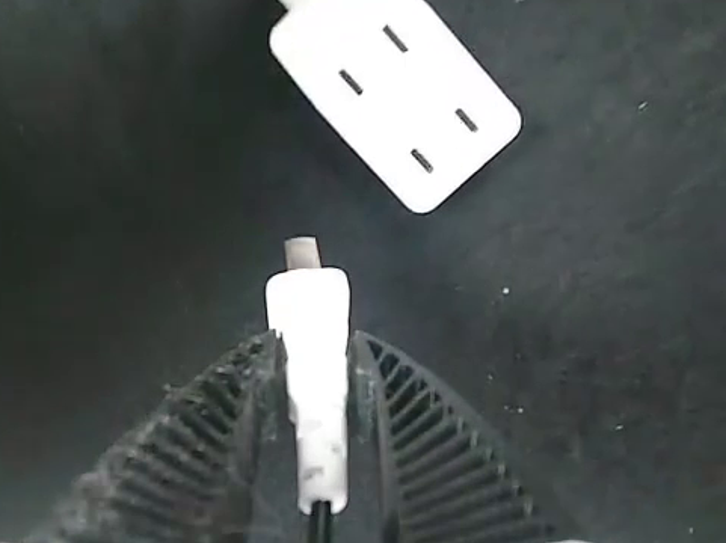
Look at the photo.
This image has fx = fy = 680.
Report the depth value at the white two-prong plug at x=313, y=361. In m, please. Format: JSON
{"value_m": 0.125}

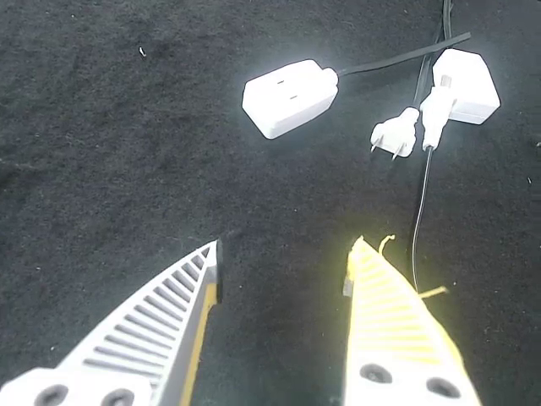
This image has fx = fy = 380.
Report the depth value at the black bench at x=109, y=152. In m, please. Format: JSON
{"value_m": 0.197}

